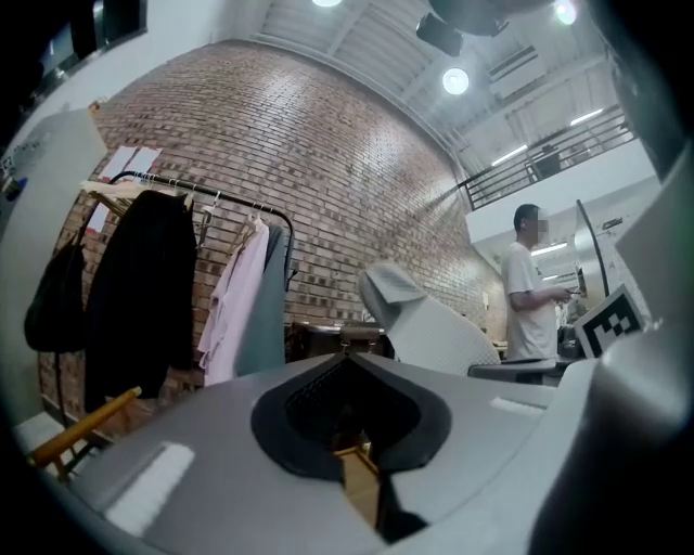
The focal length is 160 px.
Q1. What's the z-distance of pixel <323, 221> from the camera (feet)? No need to be exact. Answer in JSON.
A1. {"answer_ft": 3}

